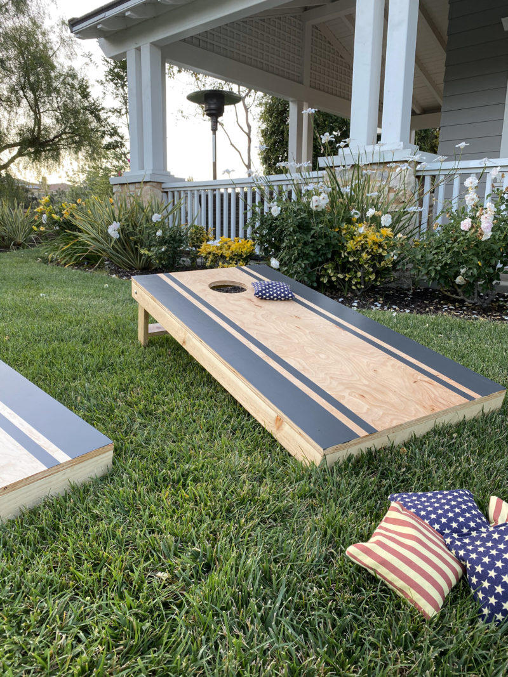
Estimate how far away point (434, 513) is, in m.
1.267
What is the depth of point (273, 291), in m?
2.678
